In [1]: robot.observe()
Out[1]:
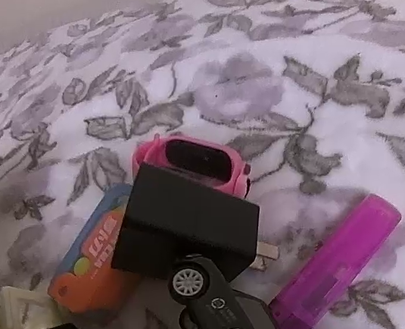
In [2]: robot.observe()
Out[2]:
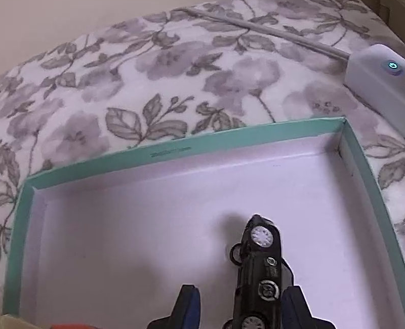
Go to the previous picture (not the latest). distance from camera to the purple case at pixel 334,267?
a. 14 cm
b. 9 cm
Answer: a.
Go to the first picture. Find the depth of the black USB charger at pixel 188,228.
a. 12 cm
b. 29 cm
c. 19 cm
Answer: a.
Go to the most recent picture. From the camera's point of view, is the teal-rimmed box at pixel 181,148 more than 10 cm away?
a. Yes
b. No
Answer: a.
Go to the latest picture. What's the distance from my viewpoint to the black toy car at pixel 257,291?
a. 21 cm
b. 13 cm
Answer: b.
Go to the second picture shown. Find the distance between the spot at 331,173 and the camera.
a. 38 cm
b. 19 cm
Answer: b.
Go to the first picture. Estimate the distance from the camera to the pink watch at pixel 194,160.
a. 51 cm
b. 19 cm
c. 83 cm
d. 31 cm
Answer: b.
